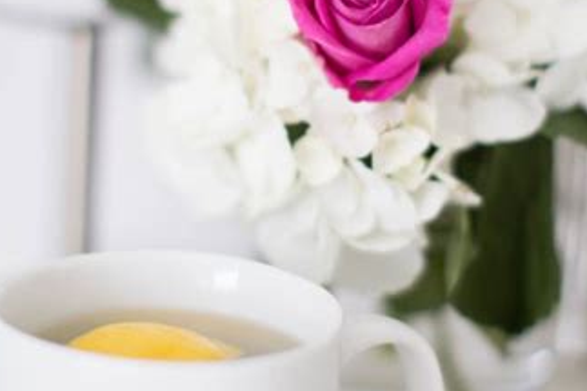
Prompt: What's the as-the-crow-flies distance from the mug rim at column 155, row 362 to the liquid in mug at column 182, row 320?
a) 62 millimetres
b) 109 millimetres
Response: a

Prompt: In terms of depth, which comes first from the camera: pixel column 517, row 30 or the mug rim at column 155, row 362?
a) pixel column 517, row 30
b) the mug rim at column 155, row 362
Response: b

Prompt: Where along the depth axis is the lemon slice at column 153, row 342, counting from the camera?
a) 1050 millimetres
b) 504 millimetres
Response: b

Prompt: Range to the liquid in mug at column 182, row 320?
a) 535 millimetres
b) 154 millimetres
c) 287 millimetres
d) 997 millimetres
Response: a

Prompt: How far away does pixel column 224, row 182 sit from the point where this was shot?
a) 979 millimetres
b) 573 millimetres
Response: b

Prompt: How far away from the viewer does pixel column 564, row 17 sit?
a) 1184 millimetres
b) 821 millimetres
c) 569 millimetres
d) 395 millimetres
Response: c

